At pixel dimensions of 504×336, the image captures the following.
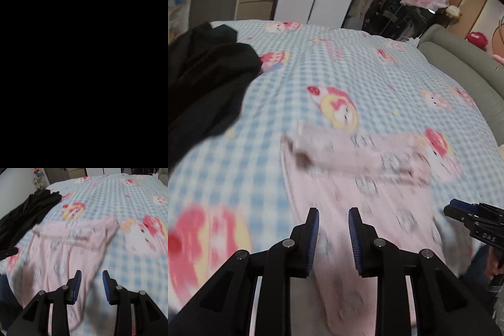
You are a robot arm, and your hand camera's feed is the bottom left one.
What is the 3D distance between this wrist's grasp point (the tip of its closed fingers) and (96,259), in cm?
4.4

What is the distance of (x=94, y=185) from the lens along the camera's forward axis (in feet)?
1.11

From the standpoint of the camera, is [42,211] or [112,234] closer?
[112,234]

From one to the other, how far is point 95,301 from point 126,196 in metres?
0.41

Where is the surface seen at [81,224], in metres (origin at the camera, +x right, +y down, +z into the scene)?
(-0.010, -0.081, 0.228)

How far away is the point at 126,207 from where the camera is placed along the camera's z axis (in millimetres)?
231

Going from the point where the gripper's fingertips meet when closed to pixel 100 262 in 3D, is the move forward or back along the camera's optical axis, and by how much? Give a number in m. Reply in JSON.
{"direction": "forward", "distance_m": 0.032}

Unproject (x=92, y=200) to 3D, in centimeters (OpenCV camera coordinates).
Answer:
(3.2, -22.4, 29.5)

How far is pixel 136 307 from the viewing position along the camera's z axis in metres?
0.05

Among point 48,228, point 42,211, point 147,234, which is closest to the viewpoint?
point 147,234

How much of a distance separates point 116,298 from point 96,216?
24.0 cm

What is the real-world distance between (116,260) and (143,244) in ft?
0.27

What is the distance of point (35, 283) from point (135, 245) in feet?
0.89

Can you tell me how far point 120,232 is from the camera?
18.4 cm

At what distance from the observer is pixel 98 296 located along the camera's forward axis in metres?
0.13

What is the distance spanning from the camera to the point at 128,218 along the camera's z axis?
0.653 feet

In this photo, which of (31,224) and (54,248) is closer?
(54,248)

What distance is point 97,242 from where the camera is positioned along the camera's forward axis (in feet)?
0.58

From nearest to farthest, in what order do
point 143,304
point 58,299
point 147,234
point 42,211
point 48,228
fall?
1. point 143,304
2. point 58,299
3. point 147,234
4. point 48,228
5. point 42,211

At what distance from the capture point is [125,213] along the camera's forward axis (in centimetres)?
21.3

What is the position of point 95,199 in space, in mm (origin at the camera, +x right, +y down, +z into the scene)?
(47, -236, 297)

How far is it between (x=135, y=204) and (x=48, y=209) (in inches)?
17.08

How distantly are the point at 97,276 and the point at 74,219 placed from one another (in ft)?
0.66

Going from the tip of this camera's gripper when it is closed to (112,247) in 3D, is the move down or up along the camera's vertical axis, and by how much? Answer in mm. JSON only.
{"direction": "up", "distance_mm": 50}

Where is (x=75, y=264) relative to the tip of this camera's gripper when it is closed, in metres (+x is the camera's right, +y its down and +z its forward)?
(-0.031, -0.012, 0.043)

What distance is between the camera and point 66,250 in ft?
0.64

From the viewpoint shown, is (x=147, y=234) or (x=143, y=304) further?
(x=147, y=234)
